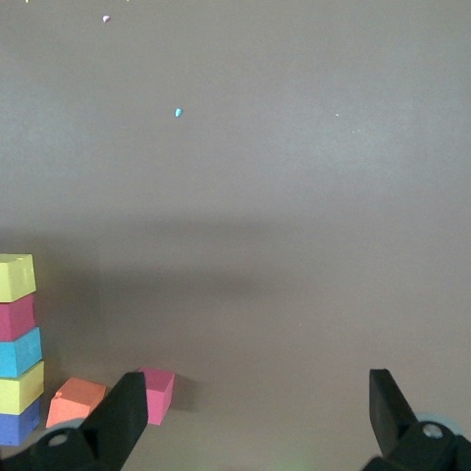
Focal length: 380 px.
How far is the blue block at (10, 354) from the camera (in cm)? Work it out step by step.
Real size ≈ 5.8 cm
Edge pixels: (7, 341), (15, 376)
Size in the image = √((15 − 7)² + (376 − 341)²) = 36 px
Distance = focal length × real size ÷ size in the image = 380 × 5.8 ÷ 36 = 61.2 cm
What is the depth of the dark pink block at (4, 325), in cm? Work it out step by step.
Real size ≈ 6.0 cm
Edge pixels: (1, 303), (7, 341)
Size in the image = √((7 − 1)² + (341 − 303)²) = 38 px
Distance = focal length × real size ÷ size in the image = 380 × 6.0 ÷ 38 = 60.0 cm
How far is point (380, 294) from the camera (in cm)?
62.8
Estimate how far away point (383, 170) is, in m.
0.594
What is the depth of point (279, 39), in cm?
56.3
